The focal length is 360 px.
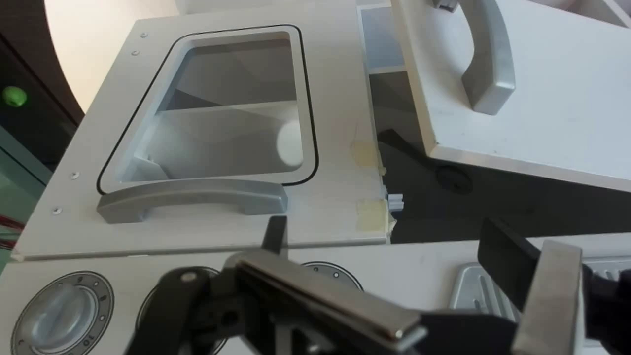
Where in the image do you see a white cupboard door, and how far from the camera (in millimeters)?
[557,93], 223 millimeters

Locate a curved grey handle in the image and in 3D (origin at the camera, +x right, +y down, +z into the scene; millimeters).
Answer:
(493, 64), at (84, -55, 174)

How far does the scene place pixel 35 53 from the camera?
1.338 m

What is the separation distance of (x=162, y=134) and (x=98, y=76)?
0.953 ft

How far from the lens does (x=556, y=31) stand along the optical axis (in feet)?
0.880

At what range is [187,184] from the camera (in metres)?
0.230

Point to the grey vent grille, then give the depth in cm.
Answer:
(471, 291), 19.8 cm

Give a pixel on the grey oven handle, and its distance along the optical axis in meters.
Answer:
[192,194], 0.226 meters

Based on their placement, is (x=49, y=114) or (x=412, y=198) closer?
(x=412, y=198)

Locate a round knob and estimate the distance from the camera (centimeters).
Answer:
(61, 312), 20.8 centimeters

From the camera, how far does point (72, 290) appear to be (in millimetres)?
216

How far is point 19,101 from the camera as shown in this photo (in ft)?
4.834

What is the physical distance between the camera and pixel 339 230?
228mm

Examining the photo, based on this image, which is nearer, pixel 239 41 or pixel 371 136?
pixel 371 136

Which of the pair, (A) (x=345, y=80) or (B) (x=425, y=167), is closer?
(A) (x=345, y=80)

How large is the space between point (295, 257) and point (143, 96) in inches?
8.75

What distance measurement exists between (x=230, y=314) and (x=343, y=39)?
302 mm

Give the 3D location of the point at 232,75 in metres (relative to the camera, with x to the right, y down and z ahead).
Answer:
(-0.097, -0.119, 0.413)

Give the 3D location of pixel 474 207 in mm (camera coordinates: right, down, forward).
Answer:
(218, 38, 502)

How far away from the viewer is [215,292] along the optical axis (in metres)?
0.113

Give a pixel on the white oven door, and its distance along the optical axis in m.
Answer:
(340,108), 0.293 m

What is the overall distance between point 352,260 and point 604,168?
14.5cm

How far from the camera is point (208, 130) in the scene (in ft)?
1.148
